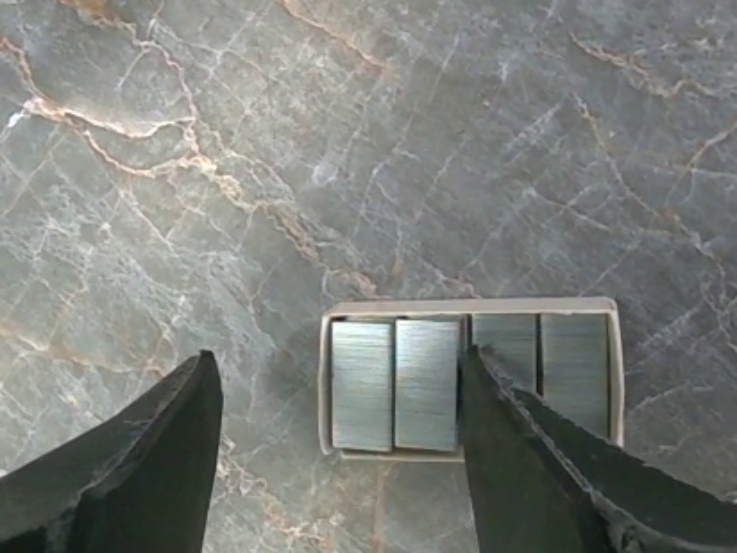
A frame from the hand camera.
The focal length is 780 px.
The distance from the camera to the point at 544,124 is 15.2 cm.
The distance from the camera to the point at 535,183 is 15.4 cm.
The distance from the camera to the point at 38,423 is 18.3 cm.
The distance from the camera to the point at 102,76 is 16.8 cm.
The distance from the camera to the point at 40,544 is 6.2 cm.
